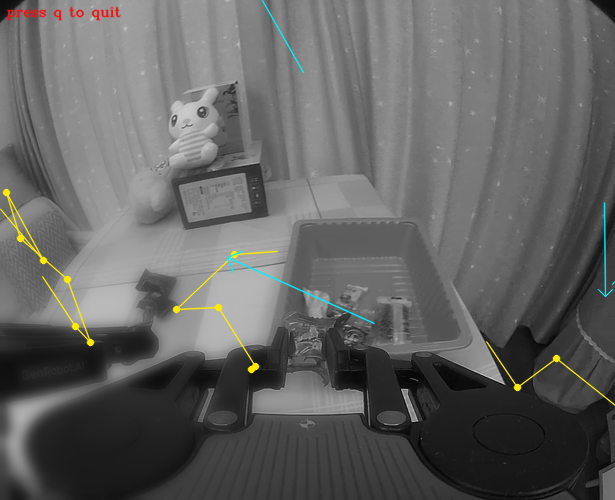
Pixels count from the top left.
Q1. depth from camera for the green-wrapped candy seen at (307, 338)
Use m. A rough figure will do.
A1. 0.14 meters.

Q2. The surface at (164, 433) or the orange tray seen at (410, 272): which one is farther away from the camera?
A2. The orange tray seen at (410, 272).

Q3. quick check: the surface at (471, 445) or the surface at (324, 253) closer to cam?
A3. The surface at (471, 445).

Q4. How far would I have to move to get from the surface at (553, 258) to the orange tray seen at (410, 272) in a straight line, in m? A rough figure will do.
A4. 0.82 meters.

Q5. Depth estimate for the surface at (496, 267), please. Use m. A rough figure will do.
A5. 0.99 meters.

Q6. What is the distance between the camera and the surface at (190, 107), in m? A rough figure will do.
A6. 0.53 meters.

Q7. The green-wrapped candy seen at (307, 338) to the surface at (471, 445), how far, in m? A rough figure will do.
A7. 0.10 meters.

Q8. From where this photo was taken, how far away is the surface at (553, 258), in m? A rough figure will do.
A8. 0.78 meters.

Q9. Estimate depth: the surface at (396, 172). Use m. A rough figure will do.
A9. 0.87 meters.

